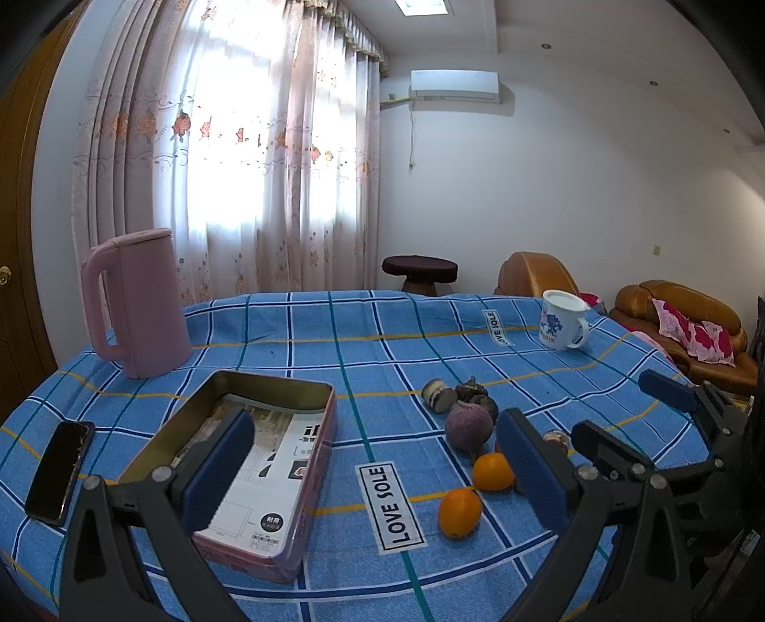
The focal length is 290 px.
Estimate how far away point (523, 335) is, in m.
0.550
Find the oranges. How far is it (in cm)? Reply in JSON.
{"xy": [460, 512], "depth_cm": 17.9}
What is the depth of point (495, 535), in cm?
17.5
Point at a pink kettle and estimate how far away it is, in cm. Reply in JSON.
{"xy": [136, 300], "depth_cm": 31.5}
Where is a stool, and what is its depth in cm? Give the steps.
Position in the image: (420, 270)
Endpoints: (382, 269), (455, 280)
Apparent size = sqrt((455 - 382)^2 + (280 - 269)^2) = 74 px
Actual size: about 58.3 cm
Depth = focal length * actual size / apparent size = 290 * 58.3 / 74 = 228.5 cm
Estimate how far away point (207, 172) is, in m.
0.948
